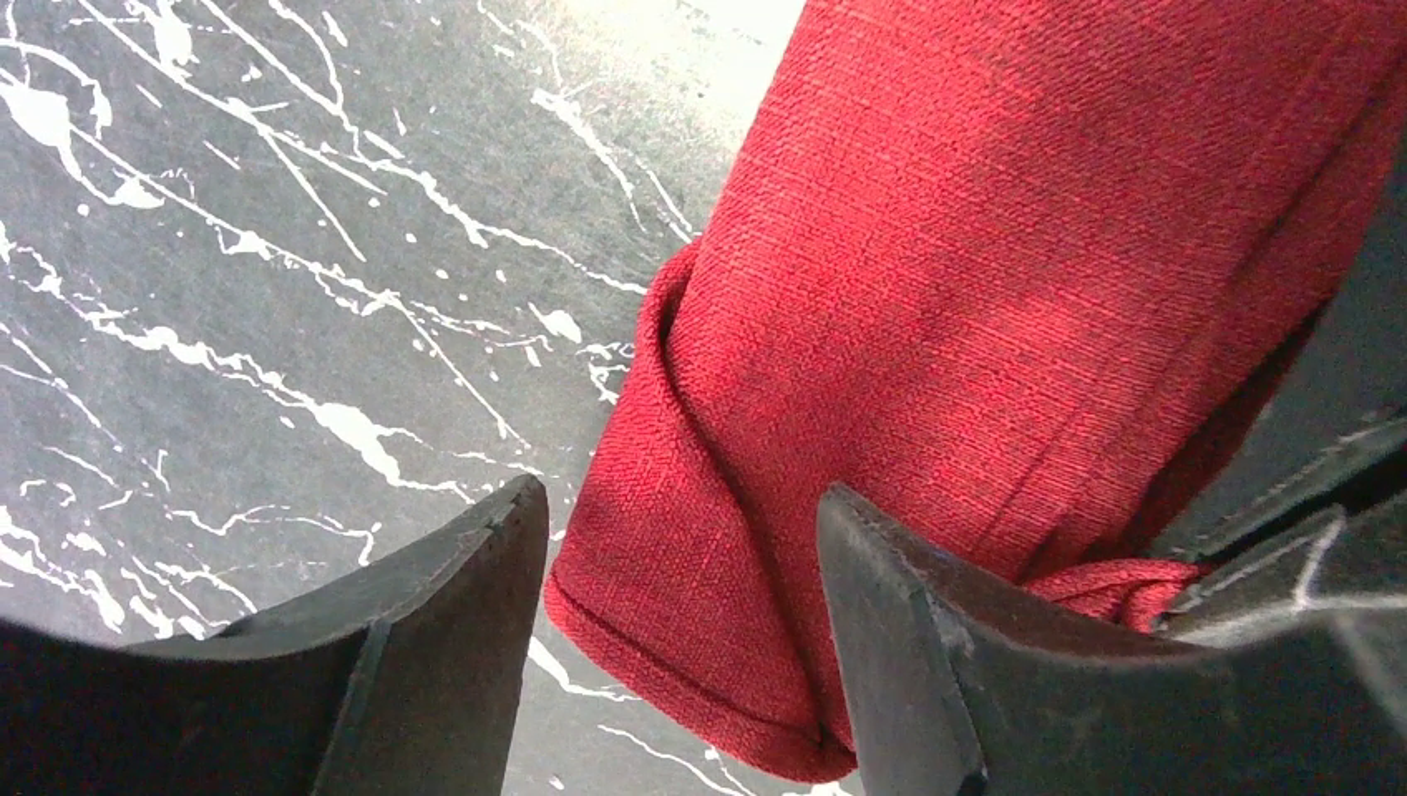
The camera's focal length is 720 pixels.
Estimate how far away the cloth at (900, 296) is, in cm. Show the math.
True span ≈ 10.2 cm
Opposite edges: (717, 206), (1215, 451)
Span in pixels = √((1215 − 717)² + (451 − 206)²) = 555 px
Distance from the camera = focal length × true span ÷ span in pixels = 720 × 10.2 ÷ 555 = 13.2 cm
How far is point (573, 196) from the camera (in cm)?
15.0
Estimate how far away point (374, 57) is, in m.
0.15
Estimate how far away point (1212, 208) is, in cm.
11.5
